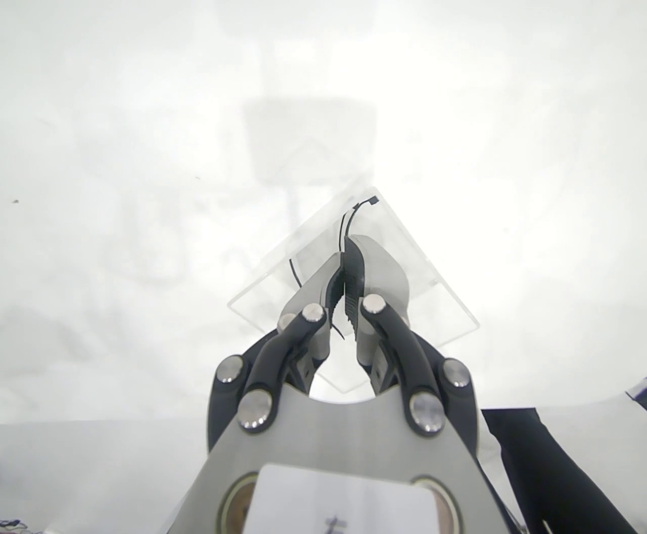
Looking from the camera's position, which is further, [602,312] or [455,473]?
[602,312]

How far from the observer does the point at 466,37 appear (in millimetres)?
100

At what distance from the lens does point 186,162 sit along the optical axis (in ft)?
0.415

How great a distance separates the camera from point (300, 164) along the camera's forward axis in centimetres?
12.6

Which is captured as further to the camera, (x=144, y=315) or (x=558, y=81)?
(x=144, y=315)

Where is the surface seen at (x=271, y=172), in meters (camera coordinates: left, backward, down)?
(0.041, -0.128, -0.044)

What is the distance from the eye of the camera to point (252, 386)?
0.061 m

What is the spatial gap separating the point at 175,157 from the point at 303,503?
155mm

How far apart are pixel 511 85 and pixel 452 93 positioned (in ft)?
0.090

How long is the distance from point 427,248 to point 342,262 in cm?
6.3

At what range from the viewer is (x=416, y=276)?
0.516 feet

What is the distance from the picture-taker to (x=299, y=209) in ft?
0.453

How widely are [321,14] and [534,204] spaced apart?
0.485ft

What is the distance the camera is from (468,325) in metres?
0.177

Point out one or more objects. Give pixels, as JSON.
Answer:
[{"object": "thin black zip tie", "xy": [354, 213]}, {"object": "clear plate", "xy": [435, 298]}]

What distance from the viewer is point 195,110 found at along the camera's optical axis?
11.5 cm

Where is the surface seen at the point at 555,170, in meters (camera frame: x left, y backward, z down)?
(-0.117, -0.124, -0.044)

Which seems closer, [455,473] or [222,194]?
[455,473]
